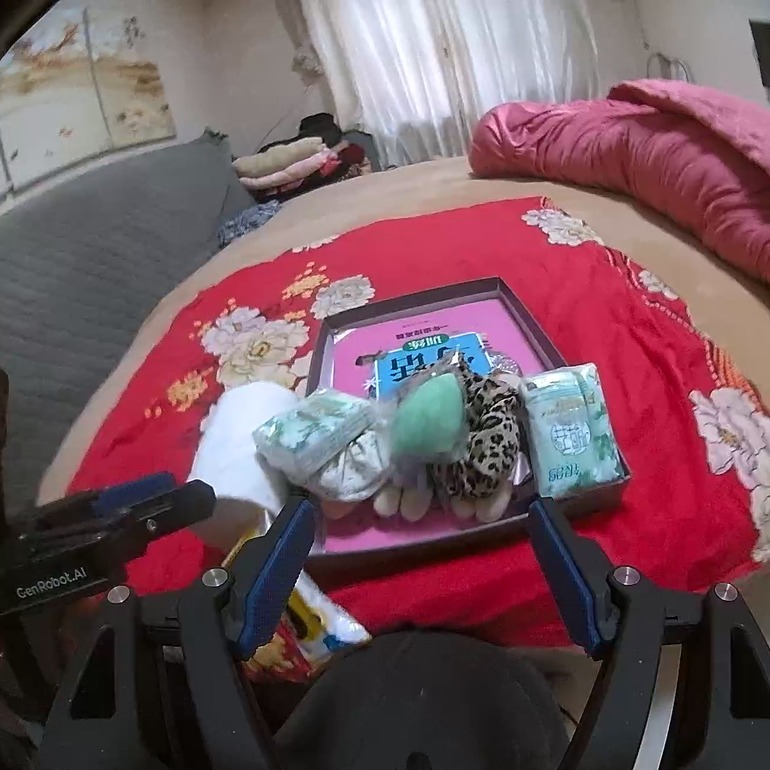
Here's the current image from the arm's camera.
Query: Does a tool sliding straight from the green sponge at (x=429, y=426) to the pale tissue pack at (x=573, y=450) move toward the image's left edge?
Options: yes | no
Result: no
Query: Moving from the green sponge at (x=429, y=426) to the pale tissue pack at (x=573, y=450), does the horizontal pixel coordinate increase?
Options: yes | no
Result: yes
